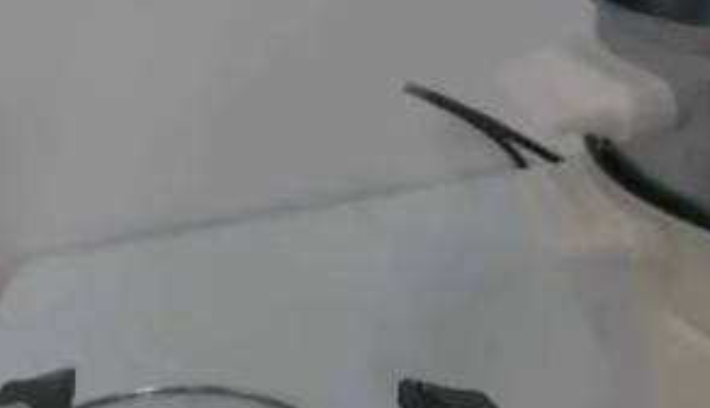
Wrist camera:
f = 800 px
The z-distance from the camera to the point at (555, 88) is 13.2 inches.
The z-distance from the camera to the point at (268, 142) is 27.4 inches.
The z-distance from the camera to the point at (203, 103) is 26.5 inches.
The z-distance from the camera to the point at (635, 47) is 12.8 inches.
The z-distance from the camera to the point at (555, 348) is 20.3 inches.
The z-distance from the camera to the point at (419, 343) is 21.1 inches.
Taking depth into account, the point at (419, 343) and the point at (395, 154) are 8.9 inches apart.
